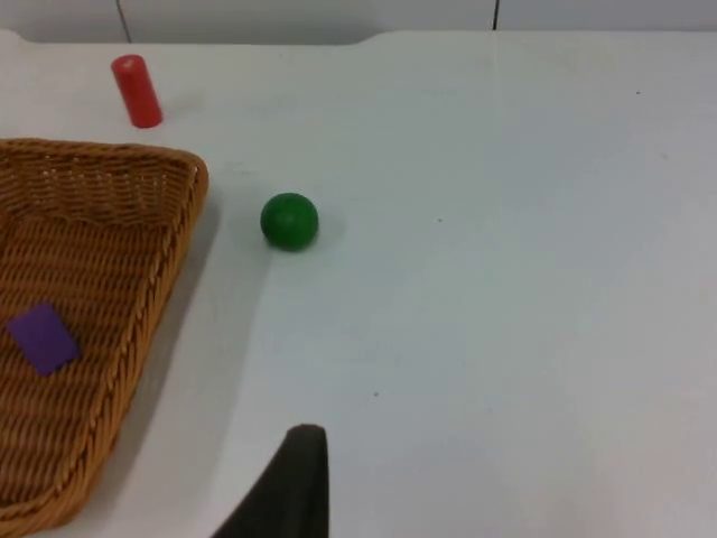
How far back from the lens is the spot at pixel (668, 393), in inches? 16.6 inches
camera to the spot at pixel (222, 232) distance pls
[inches] 21.0 inches
how far away is the spot at pixel (287, 321) from the camera in this shot
[inches] 18.5 inches
Guess how far the spot at pixel (356, 135) is from the lens. [inches] 24.0 inches
